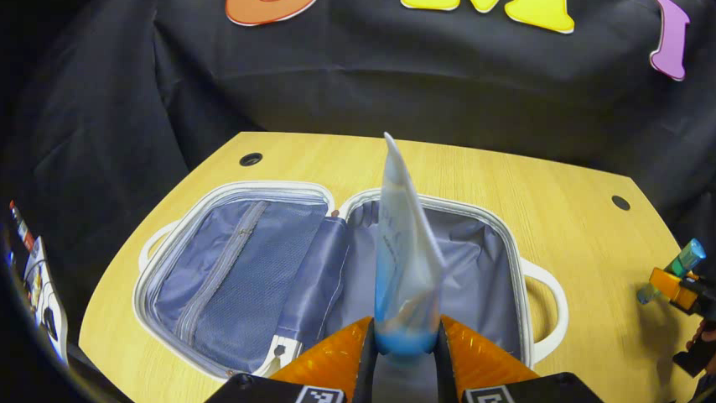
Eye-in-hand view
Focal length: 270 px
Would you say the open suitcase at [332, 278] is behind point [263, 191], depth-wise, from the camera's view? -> No
